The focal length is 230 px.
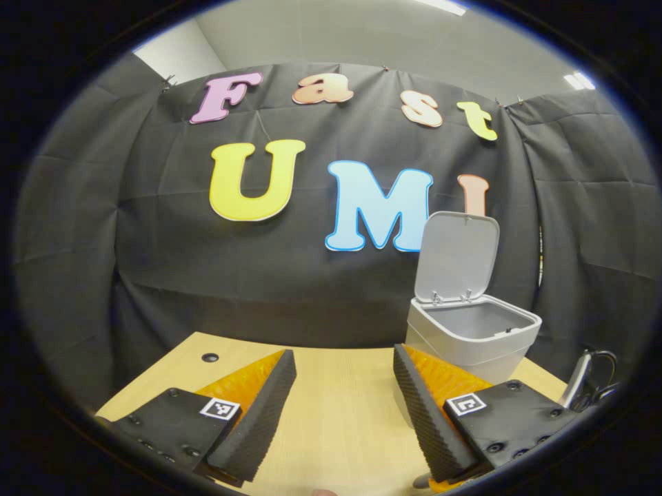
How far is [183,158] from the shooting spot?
27.40 inches

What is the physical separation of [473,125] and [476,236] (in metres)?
0.895

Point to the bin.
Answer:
(472, 335)

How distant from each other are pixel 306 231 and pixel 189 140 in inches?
28.14

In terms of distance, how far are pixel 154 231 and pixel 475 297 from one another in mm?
1102

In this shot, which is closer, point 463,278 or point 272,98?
point 463,278

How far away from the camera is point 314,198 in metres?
0.722

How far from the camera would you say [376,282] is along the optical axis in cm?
73.9

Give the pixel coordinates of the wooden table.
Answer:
(341, 427)

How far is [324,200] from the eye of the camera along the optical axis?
0.724 meters

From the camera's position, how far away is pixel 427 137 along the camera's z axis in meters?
0.776

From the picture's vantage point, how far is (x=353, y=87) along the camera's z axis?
0.742 m

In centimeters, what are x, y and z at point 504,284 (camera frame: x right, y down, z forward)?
(80.8, 18.9, 78.2)

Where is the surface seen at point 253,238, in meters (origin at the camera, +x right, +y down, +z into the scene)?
(-0.260, -0.036, 0.707)

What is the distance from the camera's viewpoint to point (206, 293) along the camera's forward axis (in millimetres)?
703

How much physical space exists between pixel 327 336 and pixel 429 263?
502 millimetres

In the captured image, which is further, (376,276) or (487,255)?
(376,276)

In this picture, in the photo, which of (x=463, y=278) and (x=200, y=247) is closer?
(x=463, y=278)

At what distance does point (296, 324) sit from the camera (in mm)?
719
